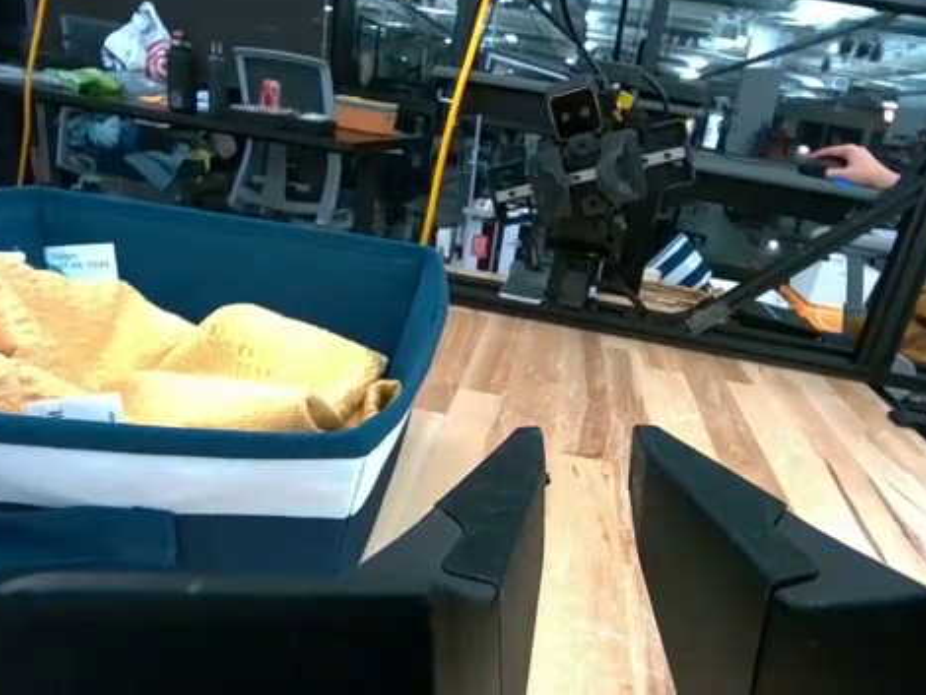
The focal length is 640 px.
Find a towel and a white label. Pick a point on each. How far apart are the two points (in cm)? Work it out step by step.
Towel: pixel (4, 337), depth: about 24.3 cm
White label: pixel (79, 260), depth: about 43.8 cm
Difference across the image: about 11.9 cm
Depth difference = 43.8 - 24.3 = 19.5 cm
Straight-line distance = sqrt(difference across the image^2 + depth difference^2) = sqrt(11.9^2 + 19.5^2) = 22.8 cm
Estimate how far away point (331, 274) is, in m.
0.46
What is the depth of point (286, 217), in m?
2.56
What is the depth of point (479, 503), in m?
0.07
